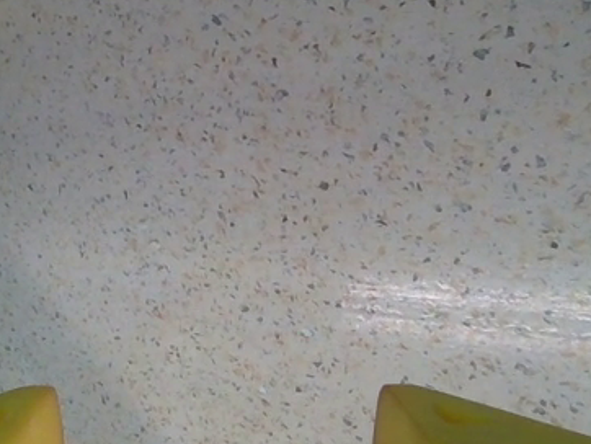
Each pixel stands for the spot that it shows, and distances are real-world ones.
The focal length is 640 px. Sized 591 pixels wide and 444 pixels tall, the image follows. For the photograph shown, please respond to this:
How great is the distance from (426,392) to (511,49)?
5.17 inches

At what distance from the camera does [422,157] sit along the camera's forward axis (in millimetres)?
214

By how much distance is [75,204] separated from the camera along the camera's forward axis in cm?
31.2

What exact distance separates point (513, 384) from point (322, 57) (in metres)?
0.125

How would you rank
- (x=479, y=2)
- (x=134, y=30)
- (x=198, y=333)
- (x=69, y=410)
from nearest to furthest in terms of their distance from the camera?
(x=479, y=2) → (x=134, y=30) → (x=198, y=333) → (x=69, y=410)

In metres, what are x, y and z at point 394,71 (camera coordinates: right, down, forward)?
(0.031, -0.049, 0.209)

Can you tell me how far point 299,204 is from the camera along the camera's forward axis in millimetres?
244

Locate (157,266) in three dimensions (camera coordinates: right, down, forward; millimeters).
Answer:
(-64, 21, 295)

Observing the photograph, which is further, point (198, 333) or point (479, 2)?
point (198, 333)

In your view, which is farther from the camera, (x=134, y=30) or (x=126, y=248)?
(x=126, y=248)

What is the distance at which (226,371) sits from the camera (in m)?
0.292

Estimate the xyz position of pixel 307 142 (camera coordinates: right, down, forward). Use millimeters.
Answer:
(4, -29, 234)

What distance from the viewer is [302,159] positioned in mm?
237

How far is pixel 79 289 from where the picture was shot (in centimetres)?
33.2

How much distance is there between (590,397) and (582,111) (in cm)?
8.9

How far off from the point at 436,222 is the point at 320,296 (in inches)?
2.24

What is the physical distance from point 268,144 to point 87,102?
100 millimetres

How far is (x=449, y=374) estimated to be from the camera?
0.234m

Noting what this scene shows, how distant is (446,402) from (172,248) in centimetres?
21.2

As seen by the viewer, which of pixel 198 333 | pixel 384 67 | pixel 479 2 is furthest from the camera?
pixel 198 333

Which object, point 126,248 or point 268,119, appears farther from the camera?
point 126,248

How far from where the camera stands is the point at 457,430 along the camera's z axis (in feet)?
0.260

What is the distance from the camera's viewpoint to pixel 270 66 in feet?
0.760
